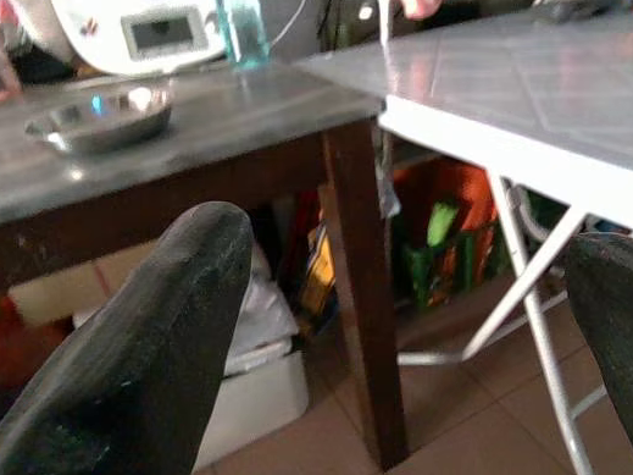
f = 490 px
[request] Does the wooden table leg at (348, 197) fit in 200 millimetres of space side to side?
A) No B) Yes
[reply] B) Yes
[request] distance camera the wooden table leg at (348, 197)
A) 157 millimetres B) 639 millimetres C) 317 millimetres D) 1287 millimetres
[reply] B) 639 millimetres
